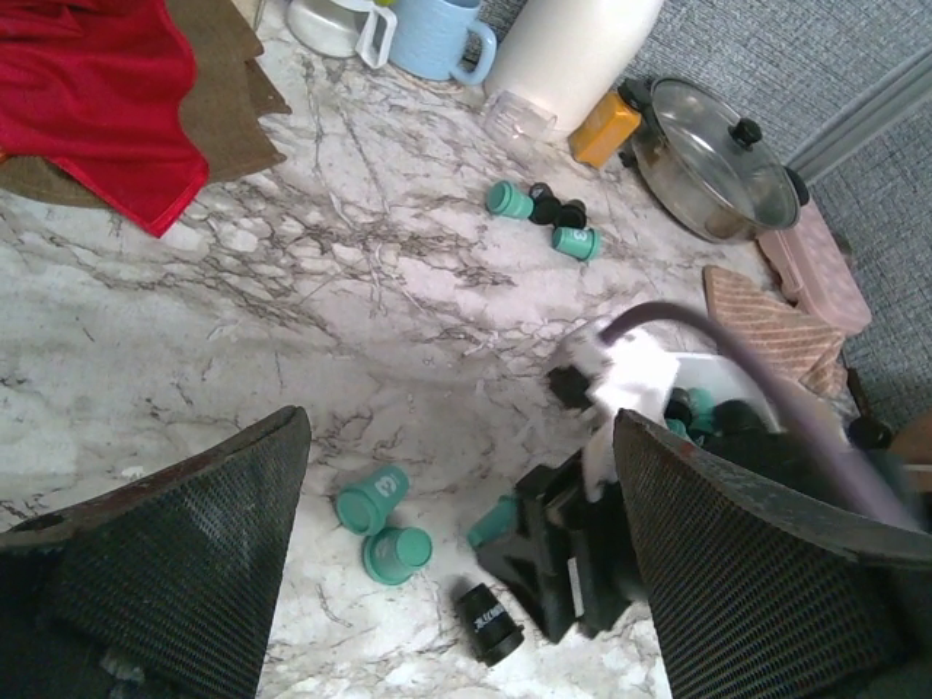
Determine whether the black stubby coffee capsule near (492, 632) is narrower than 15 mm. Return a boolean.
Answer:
False
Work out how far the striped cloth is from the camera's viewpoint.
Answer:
681 mm
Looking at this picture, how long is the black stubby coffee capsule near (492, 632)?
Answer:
43 mm
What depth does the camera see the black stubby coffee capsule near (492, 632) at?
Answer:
354 mm
